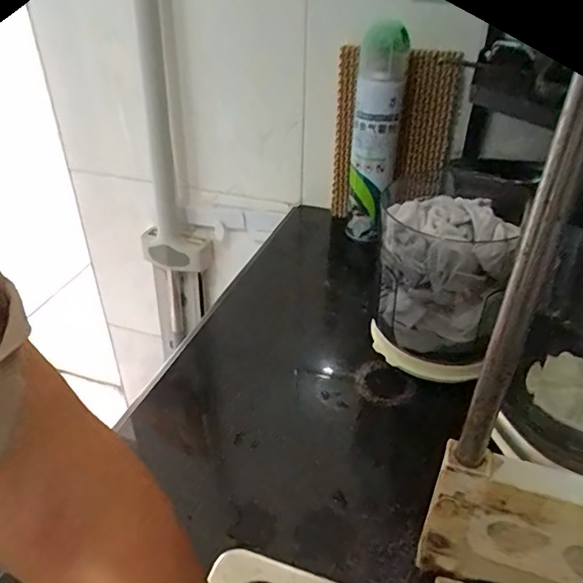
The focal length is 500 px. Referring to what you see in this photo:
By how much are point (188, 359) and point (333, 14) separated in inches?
27.34

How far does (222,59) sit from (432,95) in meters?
0.35

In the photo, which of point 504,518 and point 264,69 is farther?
point 264,69

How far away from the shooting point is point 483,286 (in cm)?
43.4

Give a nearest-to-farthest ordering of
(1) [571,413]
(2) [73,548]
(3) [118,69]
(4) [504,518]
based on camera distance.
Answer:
(2) [73,548]
(4) [504,518]
(1) [571,413]
(3) [118,69]

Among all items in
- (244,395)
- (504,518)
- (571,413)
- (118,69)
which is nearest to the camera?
(504,518)

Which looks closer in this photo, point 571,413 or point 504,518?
point 504,518

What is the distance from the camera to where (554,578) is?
32.4cm

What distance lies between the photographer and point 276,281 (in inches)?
36.94

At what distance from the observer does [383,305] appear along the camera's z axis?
1.698 ft

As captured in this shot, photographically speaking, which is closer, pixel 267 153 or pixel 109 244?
pixel 267 153

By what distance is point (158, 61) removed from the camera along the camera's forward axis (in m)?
0.76

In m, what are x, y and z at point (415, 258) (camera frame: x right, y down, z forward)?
(0.112, -0.030, 0.449)

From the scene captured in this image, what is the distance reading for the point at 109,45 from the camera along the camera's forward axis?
782 mm

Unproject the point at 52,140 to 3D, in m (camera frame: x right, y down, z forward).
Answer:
(-0.484, -0.306, 1.004)

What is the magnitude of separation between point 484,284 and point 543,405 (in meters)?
0.12

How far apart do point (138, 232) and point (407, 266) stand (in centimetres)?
66.1

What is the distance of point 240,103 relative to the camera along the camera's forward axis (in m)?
0.82

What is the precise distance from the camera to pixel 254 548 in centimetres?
38.0

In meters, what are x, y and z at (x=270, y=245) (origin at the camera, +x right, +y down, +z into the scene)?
(-0.039, -0.085, 0.921)

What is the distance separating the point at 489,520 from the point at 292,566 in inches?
5.74

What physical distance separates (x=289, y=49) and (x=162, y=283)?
20.48 inches

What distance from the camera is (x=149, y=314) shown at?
1.10 meters
